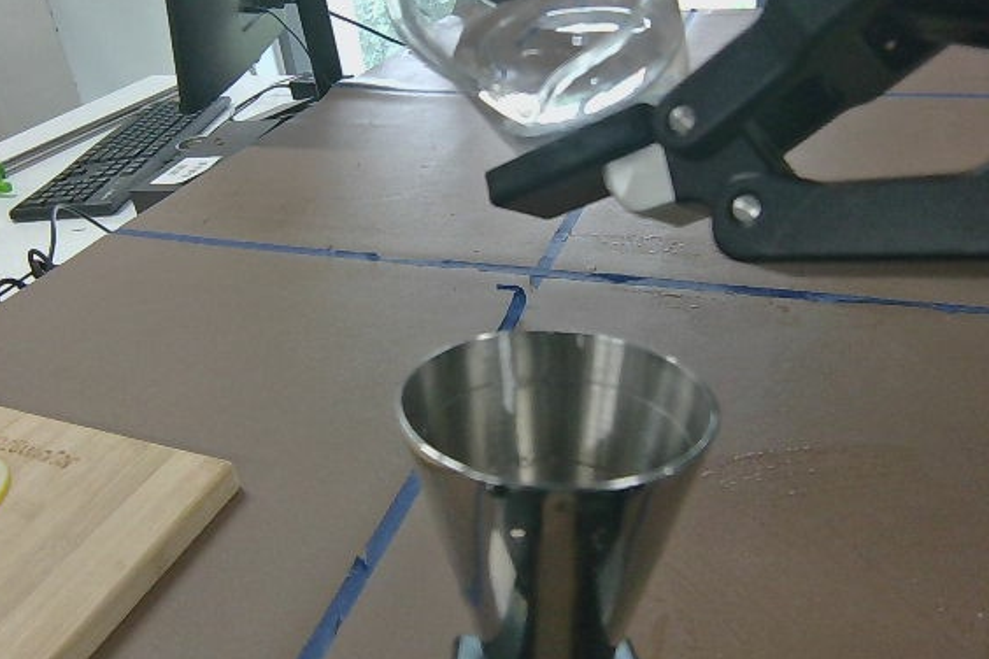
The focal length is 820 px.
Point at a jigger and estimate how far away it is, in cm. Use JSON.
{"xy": [516, 398], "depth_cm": 20.6}
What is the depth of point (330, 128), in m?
0.920
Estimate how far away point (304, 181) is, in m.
0.788
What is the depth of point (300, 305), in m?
0.578
